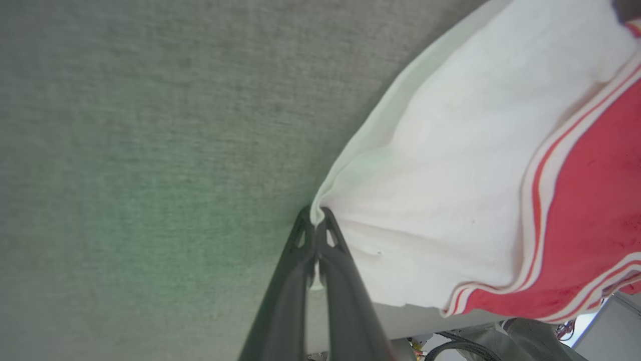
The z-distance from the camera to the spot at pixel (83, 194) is 0.071 metres.
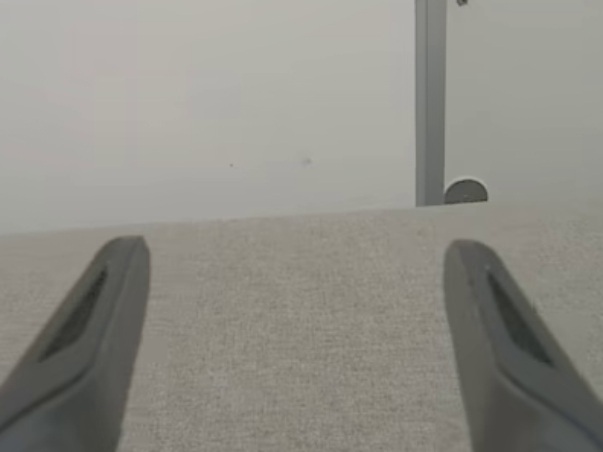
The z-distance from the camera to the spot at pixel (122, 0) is 0.609 metres.
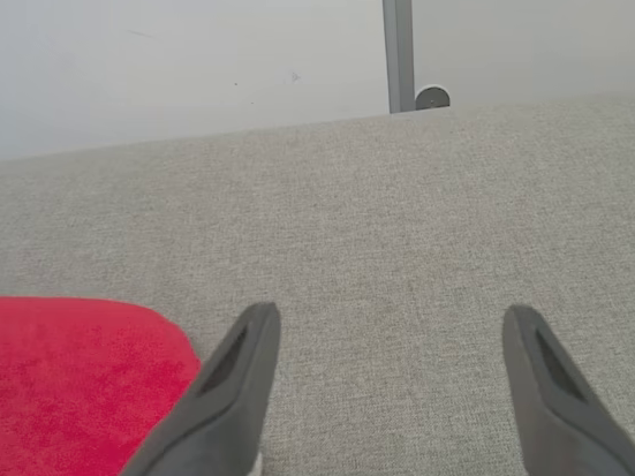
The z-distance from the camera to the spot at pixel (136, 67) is 0.619 metres.
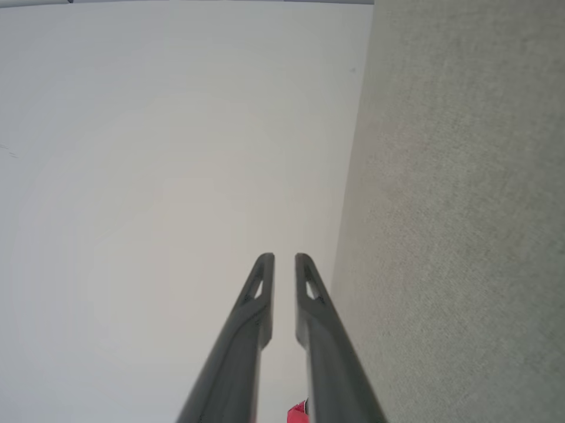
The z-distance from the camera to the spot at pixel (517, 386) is 0.121 metres.
